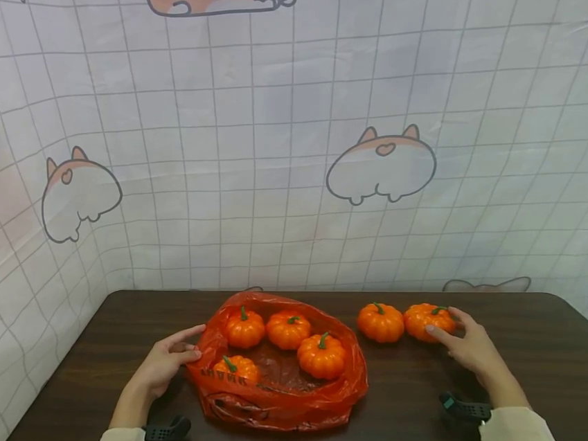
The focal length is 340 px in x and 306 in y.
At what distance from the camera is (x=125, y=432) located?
414mm

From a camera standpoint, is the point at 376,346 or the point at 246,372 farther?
the point at 376,346

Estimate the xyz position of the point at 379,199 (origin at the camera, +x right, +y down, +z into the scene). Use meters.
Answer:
(0.174, -0.048, 0.745)

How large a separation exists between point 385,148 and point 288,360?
1.554 feet

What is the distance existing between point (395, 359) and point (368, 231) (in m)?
0.28

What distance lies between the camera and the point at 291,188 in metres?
0.70

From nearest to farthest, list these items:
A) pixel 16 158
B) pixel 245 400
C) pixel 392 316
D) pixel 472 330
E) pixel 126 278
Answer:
1. pixel 16 158
2. pixel 245 400
3. pixel 472 330
4. pixel 392 316
5. pixel 126 278

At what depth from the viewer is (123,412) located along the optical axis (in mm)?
441

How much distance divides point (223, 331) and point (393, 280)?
447 mm

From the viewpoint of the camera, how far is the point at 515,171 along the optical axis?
75.2cm

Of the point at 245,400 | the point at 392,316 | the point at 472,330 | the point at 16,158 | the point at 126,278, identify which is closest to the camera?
the point at 16,158

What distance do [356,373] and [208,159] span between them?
0.48 meters

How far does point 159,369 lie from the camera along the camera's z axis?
0.50 meters

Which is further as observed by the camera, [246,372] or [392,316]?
[392,316]

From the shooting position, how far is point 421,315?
0.68 metres

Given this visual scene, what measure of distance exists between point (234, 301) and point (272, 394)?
0.662ft

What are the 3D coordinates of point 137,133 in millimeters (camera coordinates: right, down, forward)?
(-291, -180, 610)

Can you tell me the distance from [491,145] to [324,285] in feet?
1.52

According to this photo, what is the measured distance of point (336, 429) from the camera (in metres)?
0.51

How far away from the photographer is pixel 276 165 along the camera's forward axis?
679 mm

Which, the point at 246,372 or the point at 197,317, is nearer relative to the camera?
the point at 246,372

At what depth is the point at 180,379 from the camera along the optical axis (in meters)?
0.58

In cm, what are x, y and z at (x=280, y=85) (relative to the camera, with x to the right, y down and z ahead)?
(-2.4, -26.1, 60.3)
